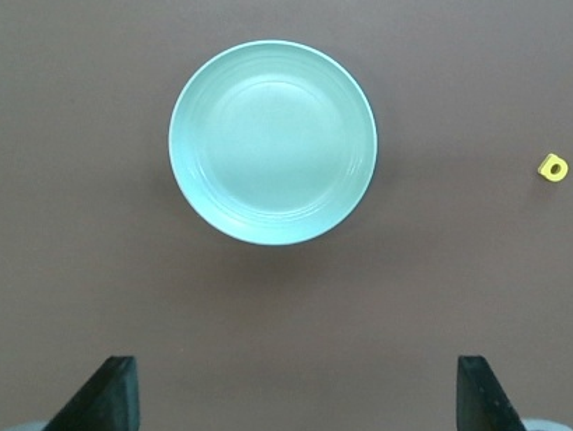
### Measure the gap from the fingertips to the pale mint-green plate @ <274, 139>.
15.1 inches

